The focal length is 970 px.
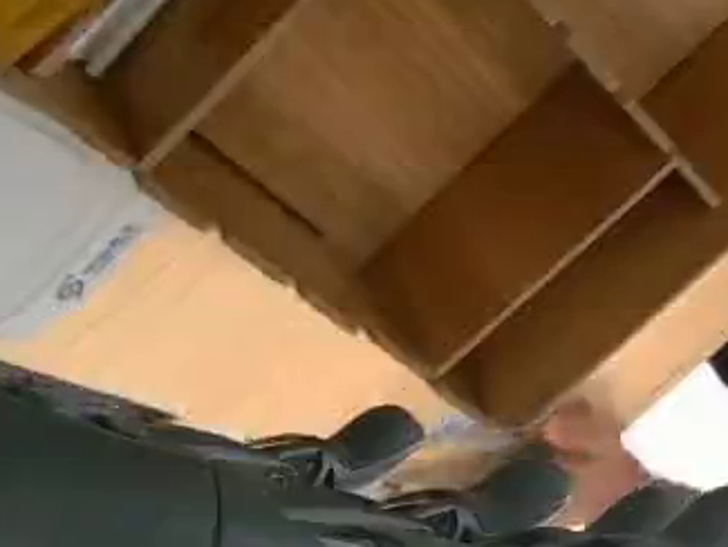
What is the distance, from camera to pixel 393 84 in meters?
0.286

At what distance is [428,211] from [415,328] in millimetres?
38

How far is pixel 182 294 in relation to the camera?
14.93 inches

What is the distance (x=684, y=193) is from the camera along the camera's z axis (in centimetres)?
27.8

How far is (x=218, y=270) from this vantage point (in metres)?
0.379

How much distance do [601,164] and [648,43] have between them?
0.163 ft

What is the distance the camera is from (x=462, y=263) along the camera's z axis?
11.46 inches

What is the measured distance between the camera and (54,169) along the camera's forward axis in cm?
29.6

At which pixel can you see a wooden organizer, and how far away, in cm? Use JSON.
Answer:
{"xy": [545, 88], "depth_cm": 29.3}

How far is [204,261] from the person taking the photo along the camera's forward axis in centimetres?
37.2

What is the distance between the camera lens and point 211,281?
382mm

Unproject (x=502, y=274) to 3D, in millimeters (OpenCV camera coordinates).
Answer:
(41, 0, 280)

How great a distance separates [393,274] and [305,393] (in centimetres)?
16.8

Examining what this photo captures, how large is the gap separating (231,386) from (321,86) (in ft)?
0.615

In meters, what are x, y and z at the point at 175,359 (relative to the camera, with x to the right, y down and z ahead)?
(-0.072, 0.034, 0.404)
